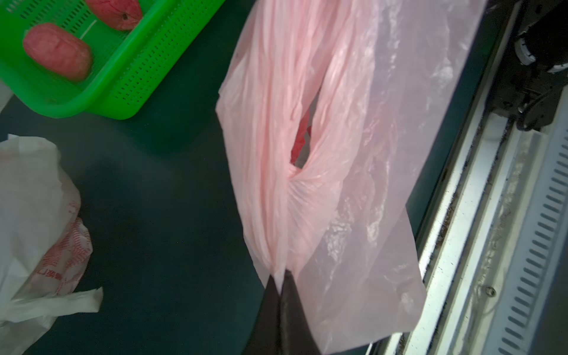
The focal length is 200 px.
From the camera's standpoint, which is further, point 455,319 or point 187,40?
point 187,40

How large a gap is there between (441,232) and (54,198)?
0.484 metres

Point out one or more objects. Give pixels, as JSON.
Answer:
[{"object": "bag", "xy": [338, 154]}]

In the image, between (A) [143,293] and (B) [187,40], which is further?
(B) [187,40]

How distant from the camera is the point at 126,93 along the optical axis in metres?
0.279

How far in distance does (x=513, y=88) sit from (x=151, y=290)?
1.802 ft

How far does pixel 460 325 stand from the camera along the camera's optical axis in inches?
8.98

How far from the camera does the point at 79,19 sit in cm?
35.1

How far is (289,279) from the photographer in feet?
0.278

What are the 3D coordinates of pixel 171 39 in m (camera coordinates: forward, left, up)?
(0.292, 0.161, 0.183)

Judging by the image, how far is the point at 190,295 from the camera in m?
0.269

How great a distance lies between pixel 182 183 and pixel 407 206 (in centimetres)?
31.6

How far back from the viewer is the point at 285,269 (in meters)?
0.090

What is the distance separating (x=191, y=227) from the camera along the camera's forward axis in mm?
285

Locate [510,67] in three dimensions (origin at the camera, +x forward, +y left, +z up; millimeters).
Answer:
(266, -308, 132)

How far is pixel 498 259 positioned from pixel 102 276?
52.0cm

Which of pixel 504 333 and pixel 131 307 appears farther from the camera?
pixel 131 307

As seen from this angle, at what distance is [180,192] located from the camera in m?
0.296
